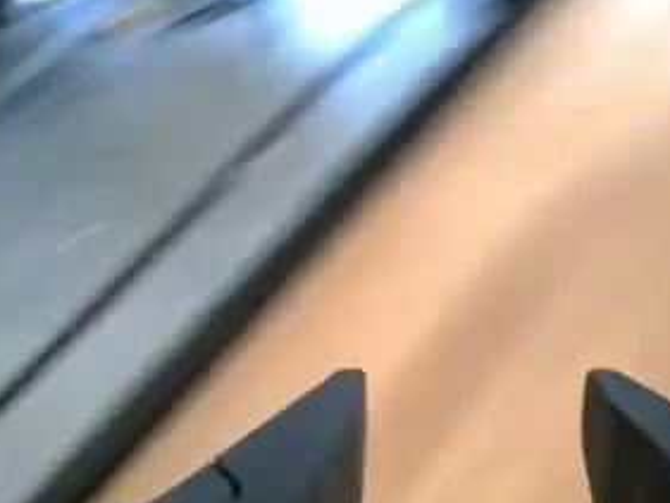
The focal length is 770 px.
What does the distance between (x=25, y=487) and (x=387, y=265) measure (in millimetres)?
1367

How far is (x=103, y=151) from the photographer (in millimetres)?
2369

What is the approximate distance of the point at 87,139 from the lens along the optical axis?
244.8 centimetres

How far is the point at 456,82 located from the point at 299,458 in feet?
1.659

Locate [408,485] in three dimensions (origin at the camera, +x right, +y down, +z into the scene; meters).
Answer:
(0.035, 0.108, 0.353)

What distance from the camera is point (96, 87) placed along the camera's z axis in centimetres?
268.7

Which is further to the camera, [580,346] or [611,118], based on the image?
[611,118]

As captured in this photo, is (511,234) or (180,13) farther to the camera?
(180,13)

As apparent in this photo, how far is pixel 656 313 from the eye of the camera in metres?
0.366

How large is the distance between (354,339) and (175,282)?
4.830ft

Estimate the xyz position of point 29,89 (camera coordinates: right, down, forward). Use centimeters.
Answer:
(-106.4, -56.8, 284.2)

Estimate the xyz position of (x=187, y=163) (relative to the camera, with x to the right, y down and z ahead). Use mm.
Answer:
(-398, -241, 2179)

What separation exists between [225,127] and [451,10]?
29.32 inches

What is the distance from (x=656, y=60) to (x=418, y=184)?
7.03 inches

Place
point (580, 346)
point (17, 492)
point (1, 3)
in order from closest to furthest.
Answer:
point (580, 346)
point (17, 492)
point (1, 3)

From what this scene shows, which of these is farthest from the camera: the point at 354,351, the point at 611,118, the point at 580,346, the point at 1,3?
the point at 1,3

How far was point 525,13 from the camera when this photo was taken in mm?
585

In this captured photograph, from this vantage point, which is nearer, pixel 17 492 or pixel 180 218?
pixel 17 492

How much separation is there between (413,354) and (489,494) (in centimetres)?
9.1

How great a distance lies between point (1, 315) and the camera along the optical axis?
199.3cm

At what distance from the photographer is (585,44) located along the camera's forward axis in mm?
533

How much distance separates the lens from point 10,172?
8.084 feet

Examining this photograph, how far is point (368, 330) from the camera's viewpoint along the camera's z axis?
0.427 m
